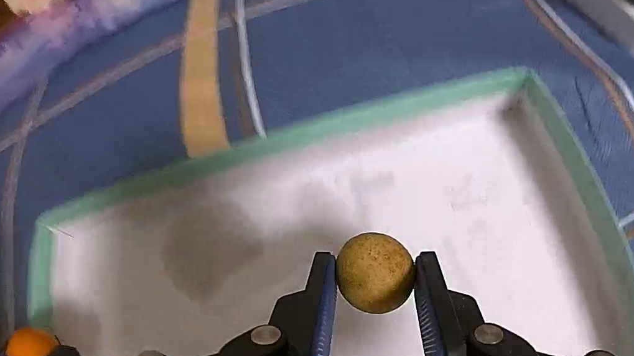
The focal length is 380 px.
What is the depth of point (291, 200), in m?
0.181
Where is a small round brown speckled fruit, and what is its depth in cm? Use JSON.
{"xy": [374, 269], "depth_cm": 10.6}
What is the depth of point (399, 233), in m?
0.168
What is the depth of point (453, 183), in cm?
17.6
